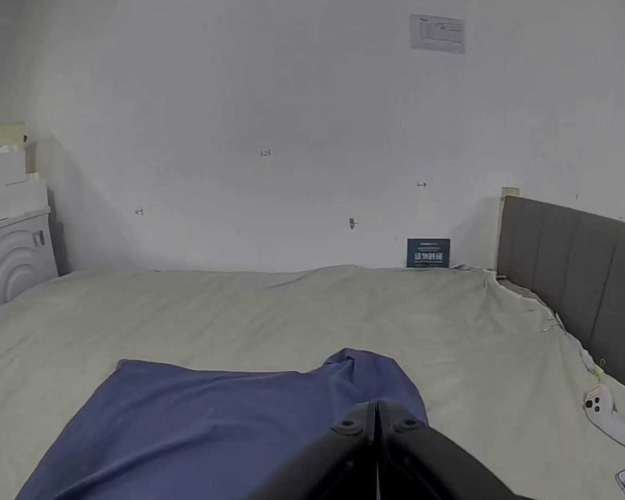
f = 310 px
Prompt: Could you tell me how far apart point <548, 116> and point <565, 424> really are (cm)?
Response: 123.1

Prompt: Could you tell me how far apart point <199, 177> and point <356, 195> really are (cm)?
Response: 66.0

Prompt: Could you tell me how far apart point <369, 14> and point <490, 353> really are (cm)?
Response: 126.7

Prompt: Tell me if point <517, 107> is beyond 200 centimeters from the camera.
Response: no

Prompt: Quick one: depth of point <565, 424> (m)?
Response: 0.325

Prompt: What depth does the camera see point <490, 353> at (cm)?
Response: 54.7

